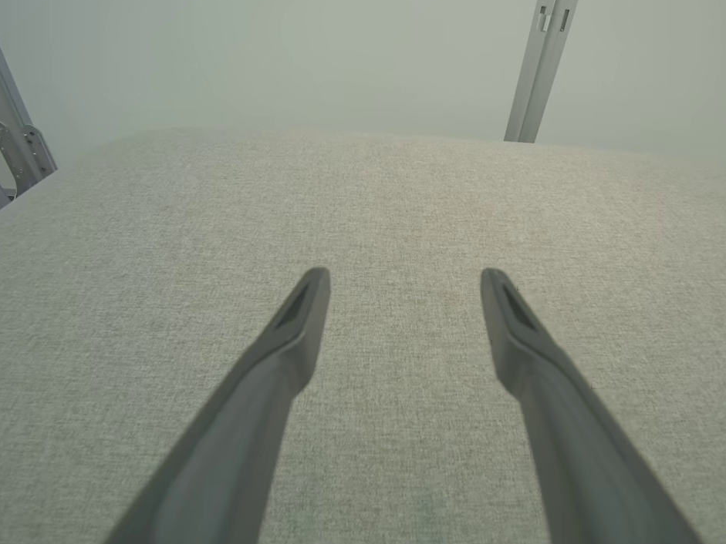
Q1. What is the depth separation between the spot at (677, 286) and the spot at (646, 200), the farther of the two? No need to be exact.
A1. The additional distance from the camera to the spot at (646, 200), beyond the spot at (677, 286), is 8 centimeters.

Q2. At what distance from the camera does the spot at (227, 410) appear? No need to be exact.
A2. As far as I can tell, the spot at (227, 410) is 7 centimeters from the camera.

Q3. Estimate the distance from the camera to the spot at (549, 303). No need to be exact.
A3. Looking through the camera, the spot at (549, 303) is about 22 centimeters away.

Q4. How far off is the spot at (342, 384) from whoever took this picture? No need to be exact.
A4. The camera depth at the spot at (342, 384) is 18 centimeters.

